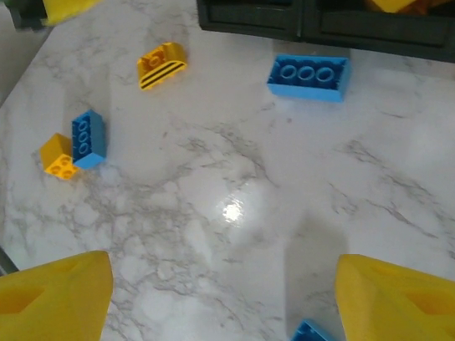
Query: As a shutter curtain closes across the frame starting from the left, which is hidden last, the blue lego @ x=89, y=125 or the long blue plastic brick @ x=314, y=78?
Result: the long blue plastic brick
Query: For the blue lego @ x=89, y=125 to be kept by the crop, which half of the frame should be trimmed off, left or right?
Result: right
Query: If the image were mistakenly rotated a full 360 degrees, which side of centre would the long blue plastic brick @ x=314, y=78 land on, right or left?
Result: right
